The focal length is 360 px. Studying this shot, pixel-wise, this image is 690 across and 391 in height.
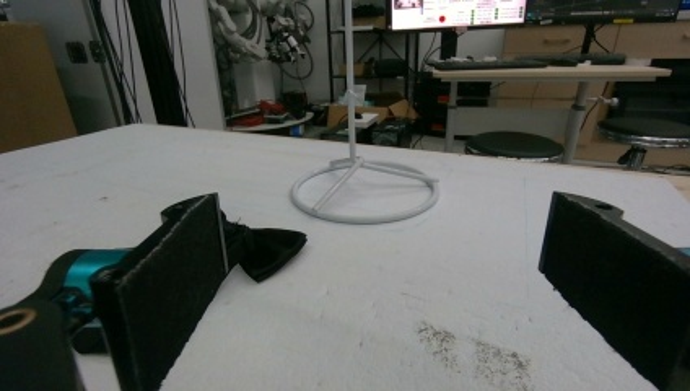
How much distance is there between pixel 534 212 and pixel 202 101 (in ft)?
8.729

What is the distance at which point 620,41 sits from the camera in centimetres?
166.2

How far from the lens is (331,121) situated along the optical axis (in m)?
2.756

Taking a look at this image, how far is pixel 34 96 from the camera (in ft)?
5.270

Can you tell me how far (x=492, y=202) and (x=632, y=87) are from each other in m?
1.904

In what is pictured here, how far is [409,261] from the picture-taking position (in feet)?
0.756

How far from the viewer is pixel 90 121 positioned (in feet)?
7.051

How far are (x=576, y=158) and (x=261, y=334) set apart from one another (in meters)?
2.625

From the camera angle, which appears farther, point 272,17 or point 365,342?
point 272,17

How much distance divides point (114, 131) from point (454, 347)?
66.0 centimetres

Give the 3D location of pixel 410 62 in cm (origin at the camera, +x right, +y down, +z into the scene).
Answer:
(58.6, -116.7, 311.7)

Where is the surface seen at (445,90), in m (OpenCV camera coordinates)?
(0.754, -0.783, 2.646)

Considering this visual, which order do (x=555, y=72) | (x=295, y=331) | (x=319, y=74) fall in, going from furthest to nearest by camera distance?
(x=319, y=74) > (x=555, y=72) > (x=295, y=331)

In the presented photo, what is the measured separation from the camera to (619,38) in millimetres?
1657

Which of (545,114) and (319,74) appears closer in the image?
(545,114)

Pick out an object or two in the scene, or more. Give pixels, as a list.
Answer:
- bow tie (259, 245)

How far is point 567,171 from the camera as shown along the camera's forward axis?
0.365 m

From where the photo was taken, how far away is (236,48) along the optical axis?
9.237 ft
